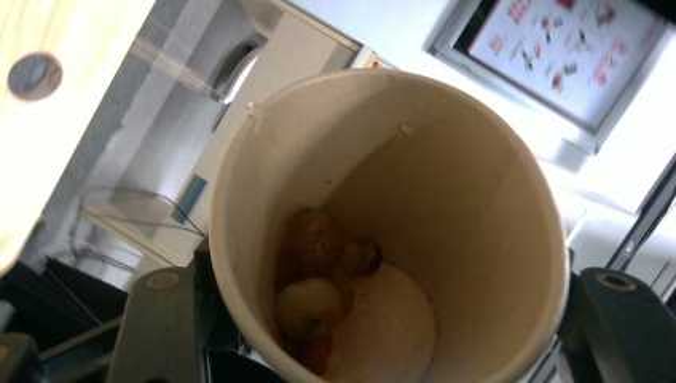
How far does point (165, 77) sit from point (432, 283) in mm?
1601

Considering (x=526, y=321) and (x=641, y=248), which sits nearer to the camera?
(x=526, y=321)

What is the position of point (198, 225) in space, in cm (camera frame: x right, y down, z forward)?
(-57.1, 14.1, 142.7)

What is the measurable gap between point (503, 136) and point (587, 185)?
5.501 feet

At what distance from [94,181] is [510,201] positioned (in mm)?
1688

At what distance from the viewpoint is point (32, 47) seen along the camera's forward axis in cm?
30.2

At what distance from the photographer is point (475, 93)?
1.39 metres

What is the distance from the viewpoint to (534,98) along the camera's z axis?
1378mm

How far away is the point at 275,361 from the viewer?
5.7 centimetres

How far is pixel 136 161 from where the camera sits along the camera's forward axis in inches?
62.98

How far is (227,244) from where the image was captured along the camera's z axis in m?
0.07

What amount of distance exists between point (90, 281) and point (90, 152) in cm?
47.9

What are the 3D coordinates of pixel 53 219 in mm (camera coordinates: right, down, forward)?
(-1099, 108, 1332)

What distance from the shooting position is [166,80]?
147.4 centimetres

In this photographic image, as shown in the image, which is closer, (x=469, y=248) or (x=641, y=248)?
(x=469, y=248)

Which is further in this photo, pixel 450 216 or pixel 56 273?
pixel 56 273

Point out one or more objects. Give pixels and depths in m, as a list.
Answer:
- wall poster (574, 48): 1.342 m

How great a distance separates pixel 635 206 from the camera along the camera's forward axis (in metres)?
1.43
